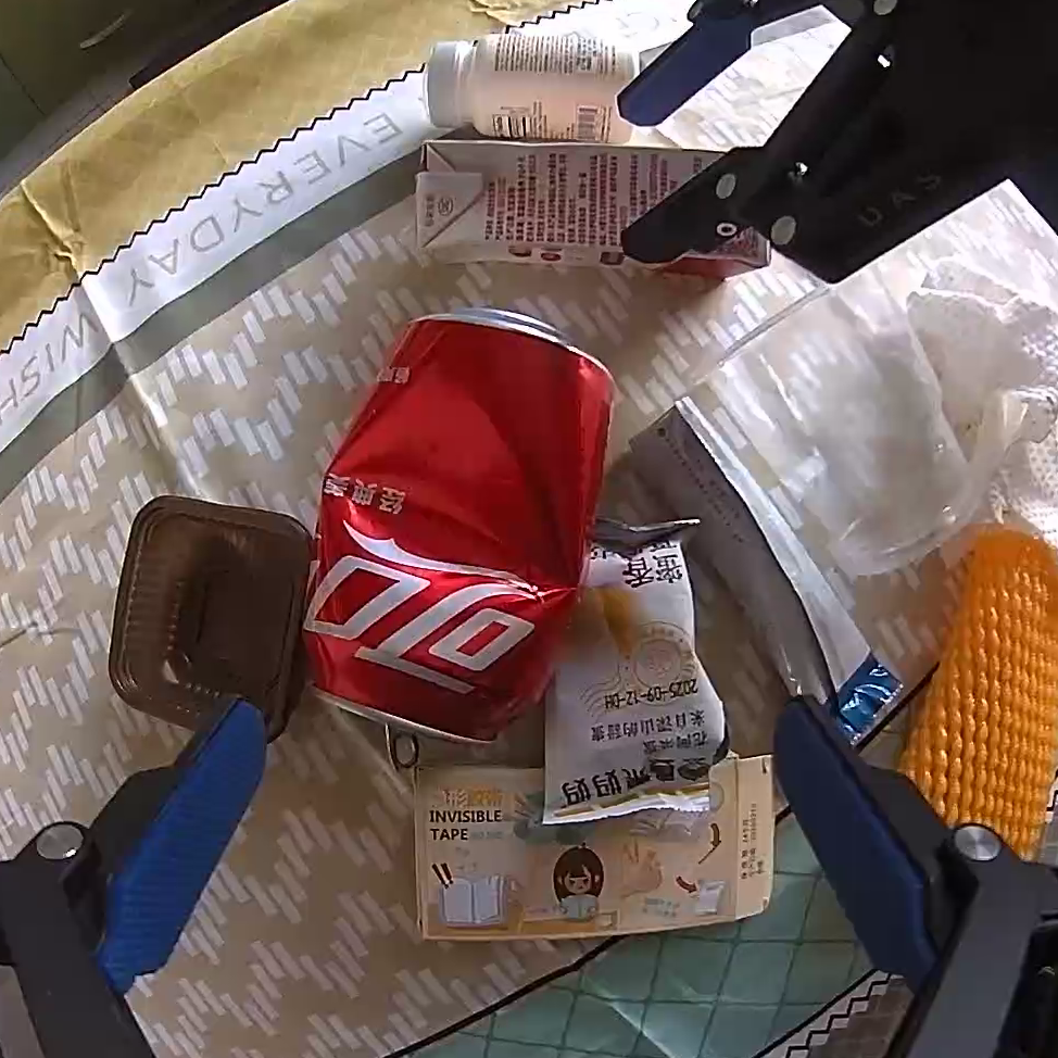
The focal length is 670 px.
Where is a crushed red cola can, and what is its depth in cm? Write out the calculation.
Location: (466, 473)
Opposite edges: (412, 730), (496, 310)
Size in pixels = √((496 − 412)² + (730 − 310)²) = 428 px
Physical size ≈ 10.7 cm
Depth = focal length × physical size / size in pixels = 670 × 10.7 / 428 = 16.7 cm
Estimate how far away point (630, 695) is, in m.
0.177
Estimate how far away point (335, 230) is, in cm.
24.6
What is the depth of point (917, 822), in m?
0.075
